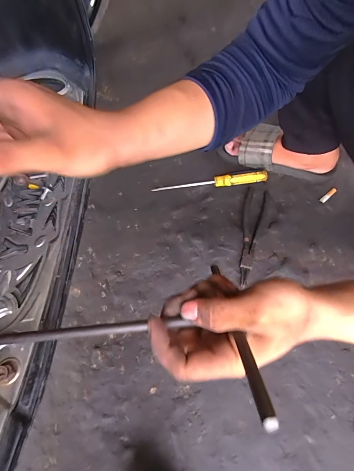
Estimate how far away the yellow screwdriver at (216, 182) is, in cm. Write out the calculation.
Opposite edges: (151, 189), (268, 175)
Physical span across the line of sight ≈ 26.3 cm
Span in pixels = √((268 - 151)² + (189 - 175)²) = 118 px
Focal length ≈ 280 px
Distance = focal length · physical span / span in pixels = 280 · 26.3 / 118 = 62.4 cm
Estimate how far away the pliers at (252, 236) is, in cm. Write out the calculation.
Opposite edges: (264, 187), (242, 287)
Physical span across the line of sight ≈ 21.4 cm
Span in pixels = √((264 - 242)² + (287 - 187)²) = 102 px
Distance = focal length · physical span / span in pixels = 280 · 21.4 / 102 = 58.7 cm
